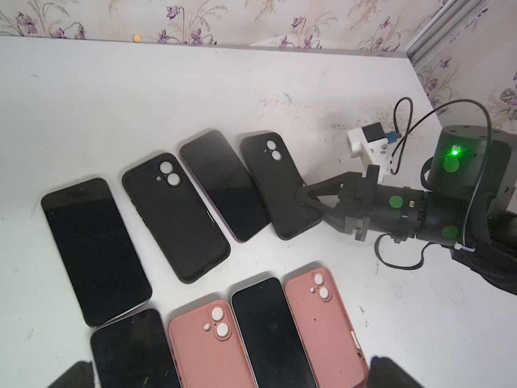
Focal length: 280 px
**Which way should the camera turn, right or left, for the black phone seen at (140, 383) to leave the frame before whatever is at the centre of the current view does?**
right

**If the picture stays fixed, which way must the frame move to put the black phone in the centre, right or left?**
left

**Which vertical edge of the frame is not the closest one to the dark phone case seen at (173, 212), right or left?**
right

